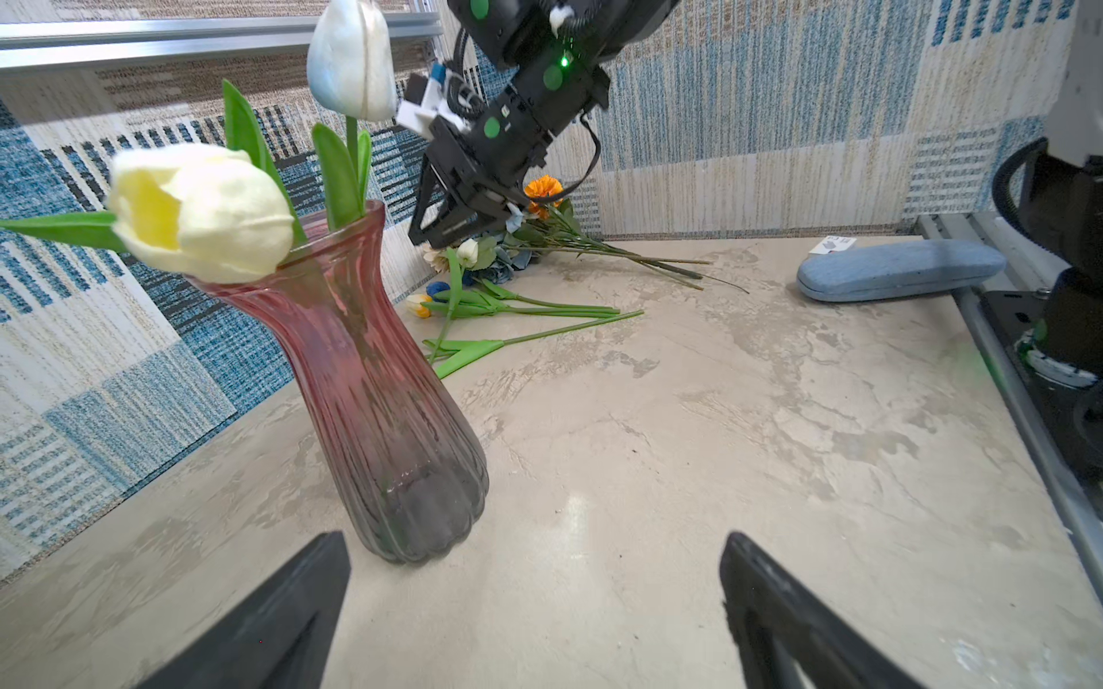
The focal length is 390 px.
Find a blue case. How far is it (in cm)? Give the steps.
Pixel: (905, 268)
Endpoints: (898, 243), (904, 296)
Size in the image = sqrt((904 - 898)^2 + (296 - 243)^2) = 53 px
True size: about 5.2 cm
Depth = focal length * true size / size in the image = 390 * 5.2 / 53 = 38.3 cm
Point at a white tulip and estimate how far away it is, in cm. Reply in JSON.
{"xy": [201, 211], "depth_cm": 11.6}
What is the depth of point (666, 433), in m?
0.317
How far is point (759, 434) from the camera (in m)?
0.296
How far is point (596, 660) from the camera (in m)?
0.206
